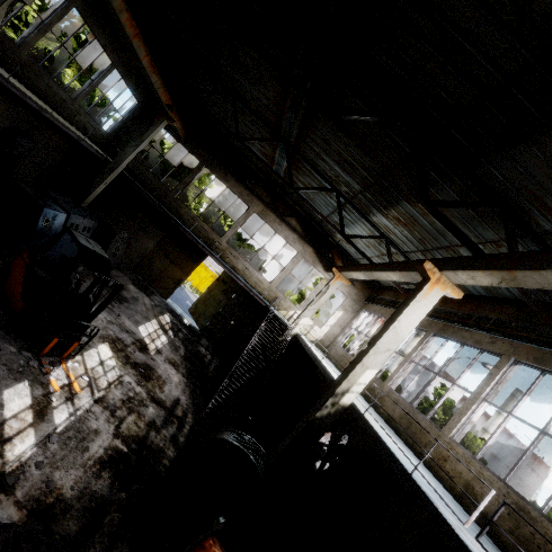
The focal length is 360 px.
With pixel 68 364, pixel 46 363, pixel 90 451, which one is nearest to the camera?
pixel 90 451

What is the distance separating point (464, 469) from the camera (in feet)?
27.3

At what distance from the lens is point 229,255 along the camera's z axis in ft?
71.5

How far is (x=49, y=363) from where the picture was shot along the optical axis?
848 centimetres

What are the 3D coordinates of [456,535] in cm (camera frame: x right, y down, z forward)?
(215, 306, 452)

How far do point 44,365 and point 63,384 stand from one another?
0.60 metres

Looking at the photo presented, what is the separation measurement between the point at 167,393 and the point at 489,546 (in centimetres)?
912

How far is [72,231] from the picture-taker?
9.22 meters

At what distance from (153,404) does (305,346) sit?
750cm

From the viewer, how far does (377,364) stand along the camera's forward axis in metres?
8.76

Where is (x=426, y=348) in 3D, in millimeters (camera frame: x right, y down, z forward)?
(5539, 2613, 13526)

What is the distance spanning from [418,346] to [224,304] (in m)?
12.0

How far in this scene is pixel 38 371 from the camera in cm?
800

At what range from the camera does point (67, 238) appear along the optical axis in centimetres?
1329

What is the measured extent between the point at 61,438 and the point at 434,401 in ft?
159

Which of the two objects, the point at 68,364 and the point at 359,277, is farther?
the point at 359,277

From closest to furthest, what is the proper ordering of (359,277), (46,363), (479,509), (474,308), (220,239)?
(479,509) → (46,363) → (474,308) → (359,277) → (220,239)

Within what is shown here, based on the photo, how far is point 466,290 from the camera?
43.3ft

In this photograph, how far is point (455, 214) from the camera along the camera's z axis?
31.8 ft

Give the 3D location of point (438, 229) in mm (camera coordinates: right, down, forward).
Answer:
(5026, -1488, 11070)

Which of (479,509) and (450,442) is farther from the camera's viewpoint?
(450,442)

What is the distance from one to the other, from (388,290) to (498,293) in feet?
30.0
